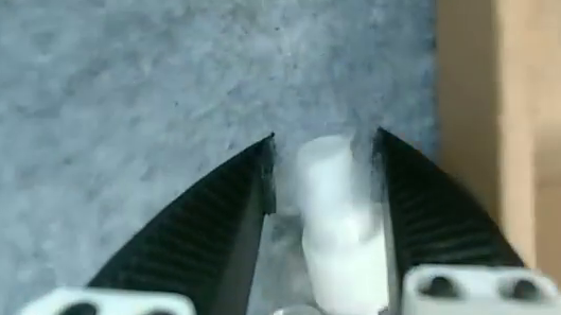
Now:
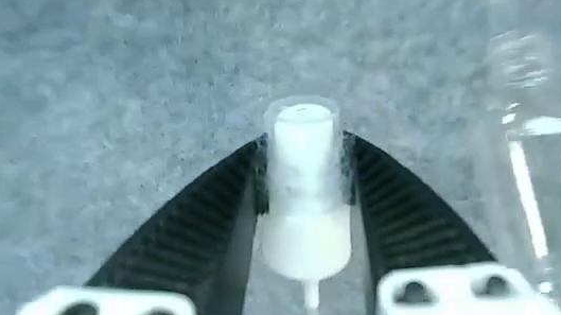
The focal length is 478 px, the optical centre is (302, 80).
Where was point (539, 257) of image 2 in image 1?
out of view
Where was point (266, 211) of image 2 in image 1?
moved
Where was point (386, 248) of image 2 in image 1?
on the gripper
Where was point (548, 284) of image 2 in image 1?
out of view
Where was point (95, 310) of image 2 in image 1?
on the gripper
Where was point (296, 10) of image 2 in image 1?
hidden
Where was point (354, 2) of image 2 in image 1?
hidden
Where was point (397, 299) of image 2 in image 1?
on the gripper
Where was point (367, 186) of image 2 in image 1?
on the gripper
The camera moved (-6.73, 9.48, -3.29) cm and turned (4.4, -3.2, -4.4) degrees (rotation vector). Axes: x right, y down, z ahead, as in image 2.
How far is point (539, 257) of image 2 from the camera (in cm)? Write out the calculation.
Same point in image 1: out of view, so can't triangulate
Estimated depth ≈ 17.9 cm
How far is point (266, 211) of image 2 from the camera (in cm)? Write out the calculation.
Same point in image 1: it moved, so can't triangulate
Estimated depth ≈ 12.8 cm
